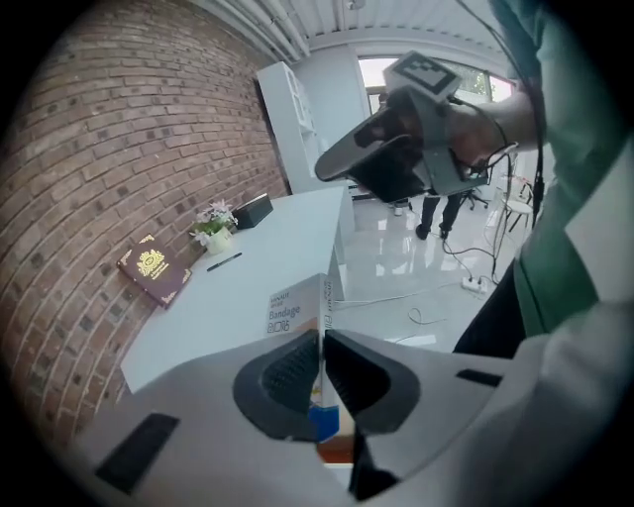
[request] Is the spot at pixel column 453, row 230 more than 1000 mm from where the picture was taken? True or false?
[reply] true
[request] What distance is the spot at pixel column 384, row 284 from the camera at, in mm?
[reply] 1100 mm
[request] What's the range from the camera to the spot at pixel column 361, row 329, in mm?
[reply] 876 mm
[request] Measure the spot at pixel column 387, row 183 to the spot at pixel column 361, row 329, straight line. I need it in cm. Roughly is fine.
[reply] 94 cm
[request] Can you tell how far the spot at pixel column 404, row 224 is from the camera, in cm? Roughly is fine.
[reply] 169 cm
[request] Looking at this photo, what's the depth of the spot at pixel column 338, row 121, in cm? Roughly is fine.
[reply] 177 cm
